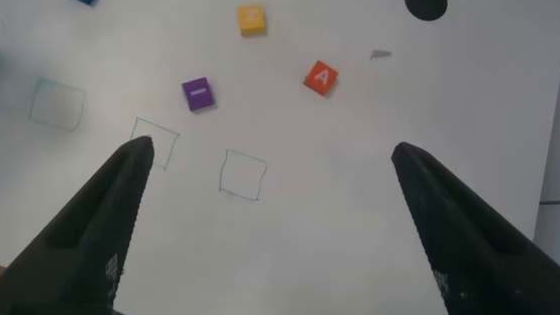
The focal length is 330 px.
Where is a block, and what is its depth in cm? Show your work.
Pixel: (320, 80)
Endpoints: (310, 71), (332, 85)
Size in pixels = √((332 - 310)² + (85 - 71)²) = 26 px
Actual size ≈ 3.1 cm
Depth = focal length · actual size / size in pixels = 330 · 3.1 / 26 = 39.3 cm
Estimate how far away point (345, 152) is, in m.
0.39
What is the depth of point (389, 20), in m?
0.42
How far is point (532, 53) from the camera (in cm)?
43.0
